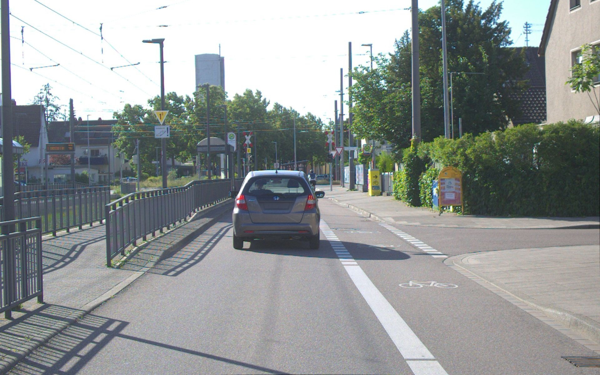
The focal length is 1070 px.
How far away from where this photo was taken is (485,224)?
29239mm

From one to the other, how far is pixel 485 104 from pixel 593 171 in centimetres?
1827

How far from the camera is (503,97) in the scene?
158 ft

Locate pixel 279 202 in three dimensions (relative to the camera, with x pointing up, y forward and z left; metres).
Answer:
(-0.34, 19.52, 0.34)

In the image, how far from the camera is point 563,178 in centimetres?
3024

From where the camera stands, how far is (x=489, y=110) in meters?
47.4

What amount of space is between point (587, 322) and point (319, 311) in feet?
9.82

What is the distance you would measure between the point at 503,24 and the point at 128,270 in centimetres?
3655

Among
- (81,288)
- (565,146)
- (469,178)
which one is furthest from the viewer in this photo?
(469,178)

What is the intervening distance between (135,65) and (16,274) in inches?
1198

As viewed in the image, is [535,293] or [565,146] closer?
[535,293]

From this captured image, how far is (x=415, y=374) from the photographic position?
809 cm

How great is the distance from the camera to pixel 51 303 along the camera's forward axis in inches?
473

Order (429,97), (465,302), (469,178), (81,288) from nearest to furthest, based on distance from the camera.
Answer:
(465,302), (81,288), (469,178), (429,97)

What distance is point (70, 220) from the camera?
22.9 metres

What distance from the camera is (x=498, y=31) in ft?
158

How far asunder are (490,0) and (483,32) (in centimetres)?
181

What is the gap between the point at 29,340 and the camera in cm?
938

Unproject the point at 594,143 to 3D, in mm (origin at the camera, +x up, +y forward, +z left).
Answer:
(1125, 29876, -8270)

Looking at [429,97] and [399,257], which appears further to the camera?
[429,97]

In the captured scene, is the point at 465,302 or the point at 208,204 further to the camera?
the point at 208,204

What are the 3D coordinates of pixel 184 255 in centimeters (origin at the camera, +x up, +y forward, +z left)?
(-128, 1906, 201)

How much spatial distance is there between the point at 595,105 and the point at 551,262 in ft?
71.2
